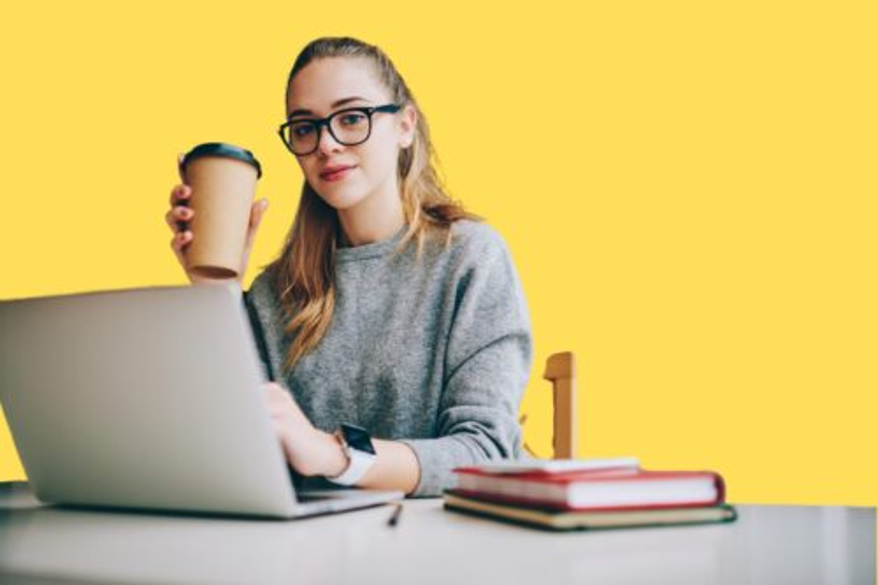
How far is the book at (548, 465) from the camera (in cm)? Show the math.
Edge pixels: (459, 467), (640, 464)
True size ≈ 18.6 cm
Size in the image = √((640 - 459)² + (467 - 464)²) = 181 px
Focal length ≈ 890 px
Depth = focal length · true size / size in the image = 890 · 18.6 / 181 = 91.5 cm
